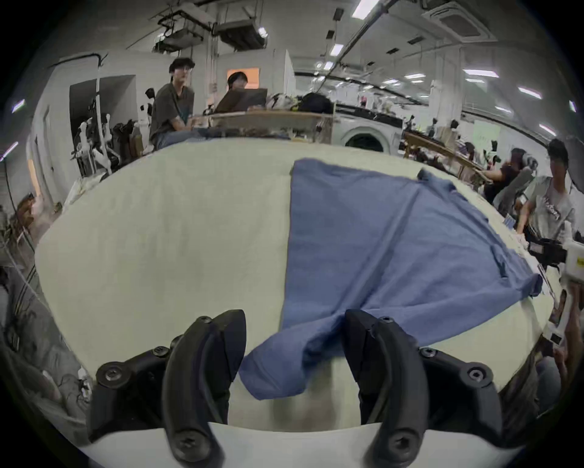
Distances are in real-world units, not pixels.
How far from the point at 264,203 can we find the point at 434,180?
1.802ft

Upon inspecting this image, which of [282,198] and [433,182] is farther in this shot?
[433,182]

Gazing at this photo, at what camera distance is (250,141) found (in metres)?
0.82

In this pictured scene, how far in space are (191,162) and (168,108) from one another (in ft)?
3.67

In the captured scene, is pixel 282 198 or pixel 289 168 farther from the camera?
pixel 289 168

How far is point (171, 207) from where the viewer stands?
262mm

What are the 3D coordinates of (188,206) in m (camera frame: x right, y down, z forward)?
(-0.181, -0.049, 0.266)

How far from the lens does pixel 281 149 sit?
64.9 cm

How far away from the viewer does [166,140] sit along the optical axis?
1025 mm

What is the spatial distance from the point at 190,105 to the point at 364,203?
173.8cm

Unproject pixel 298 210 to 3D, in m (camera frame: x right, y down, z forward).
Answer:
(0.010, -0.038, 0.270)

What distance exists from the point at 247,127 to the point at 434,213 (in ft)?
4.47

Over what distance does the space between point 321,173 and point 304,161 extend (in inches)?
2.28

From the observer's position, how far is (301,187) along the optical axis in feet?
1.08

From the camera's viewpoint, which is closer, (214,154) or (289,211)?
(289,211)

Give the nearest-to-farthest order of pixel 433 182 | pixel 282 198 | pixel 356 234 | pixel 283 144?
pixel 356 234 < pixel 282 198 < pixel 433 182 < pixel 283 144

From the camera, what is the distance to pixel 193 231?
220 mm

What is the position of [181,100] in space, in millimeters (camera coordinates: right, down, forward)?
(-949, -1150, 985)

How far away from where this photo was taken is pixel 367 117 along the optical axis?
3.343 ft

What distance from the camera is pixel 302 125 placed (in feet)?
3.76

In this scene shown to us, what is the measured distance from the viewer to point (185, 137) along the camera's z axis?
1023 millimetres

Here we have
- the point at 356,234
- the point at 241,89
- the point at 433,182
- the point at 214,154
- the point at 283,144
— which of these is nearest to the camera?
the point at 356,234

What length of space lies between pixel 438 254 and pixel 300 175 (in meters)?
0.31
